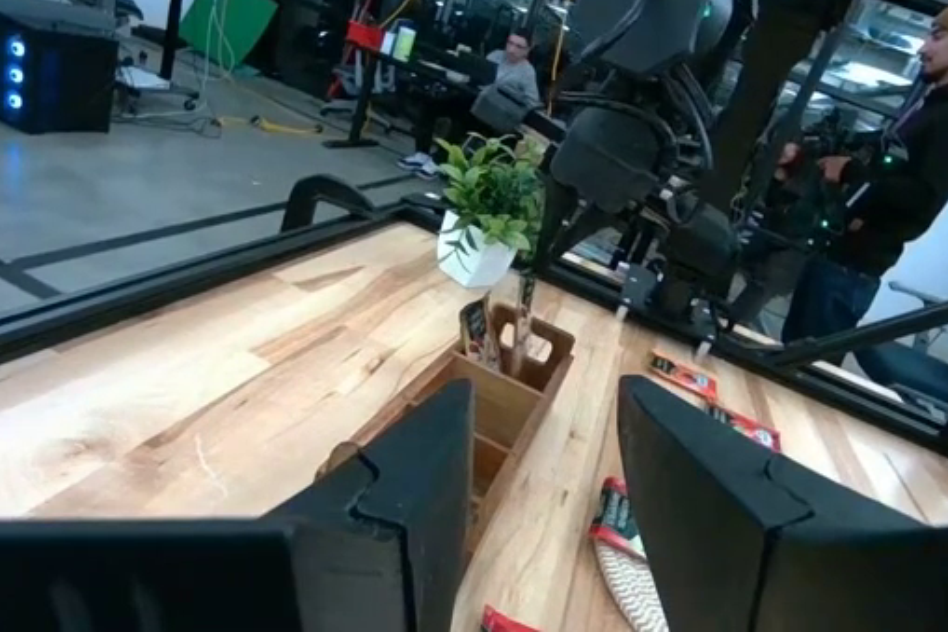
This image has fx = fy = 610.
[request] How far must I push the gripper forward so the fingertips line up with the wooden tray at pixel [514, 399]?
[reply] 0.259 m
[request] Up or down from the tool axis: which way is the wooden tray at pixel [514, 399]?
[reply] down
